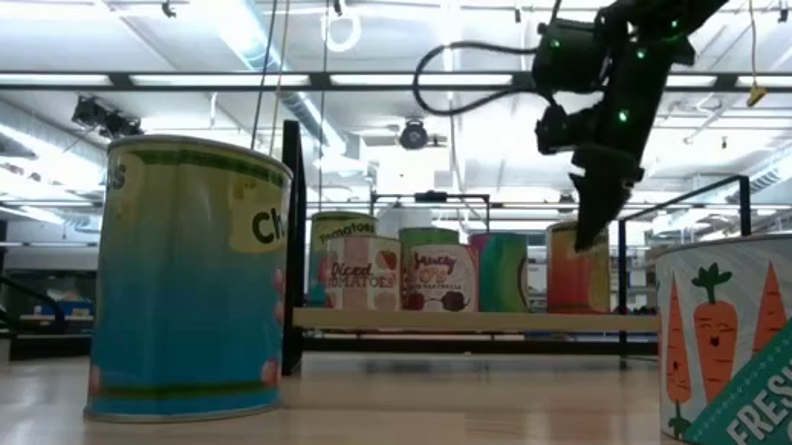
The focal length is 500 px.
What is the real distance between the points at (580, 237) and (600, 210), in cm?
3.3
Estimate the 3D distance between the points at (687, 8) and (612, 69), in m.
0.084
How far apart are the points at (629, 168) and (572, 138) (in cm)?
9.6
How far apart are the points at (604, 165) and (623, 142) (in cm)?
7.3
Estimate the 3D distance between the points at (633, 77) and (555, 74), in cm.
8.0
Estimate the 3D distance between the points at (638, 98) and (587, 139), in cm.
8.8
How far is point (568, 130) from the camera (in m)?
0.488
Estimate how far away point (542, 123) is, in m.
0.494
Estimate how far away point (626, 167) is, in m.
0.427
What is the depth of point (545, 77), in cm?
52.5
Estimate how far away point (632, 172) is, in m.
0.427
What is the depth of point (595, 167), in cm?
43.5
